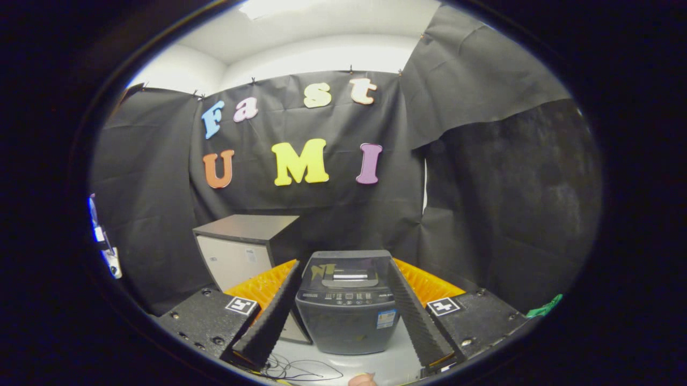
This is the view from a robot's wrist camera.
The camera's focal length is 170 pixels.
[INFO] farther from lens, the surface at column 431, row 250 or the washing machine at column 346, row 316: the surface at column 431, row 250
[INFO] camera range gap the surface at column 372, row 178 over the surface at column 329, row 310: 65.0 cm
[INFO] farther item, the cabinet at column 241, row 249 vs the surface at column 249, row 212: the surface at column 249, row 212
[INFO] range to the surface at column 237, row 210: 108.4 cm
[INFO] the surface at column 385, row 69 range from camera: 98.6 cm
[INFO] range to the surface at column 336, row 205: 112.4 cm
